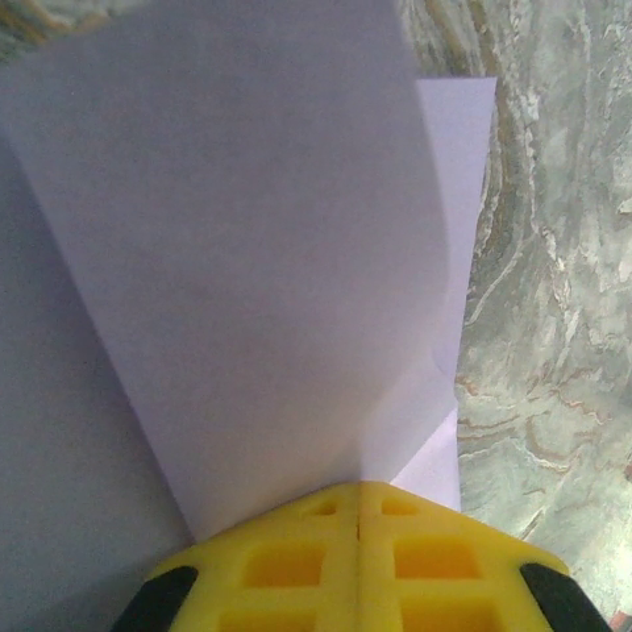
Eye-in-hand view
gripper tip distance to the paper seen at (248, 238) (centimeters) ... 5.6
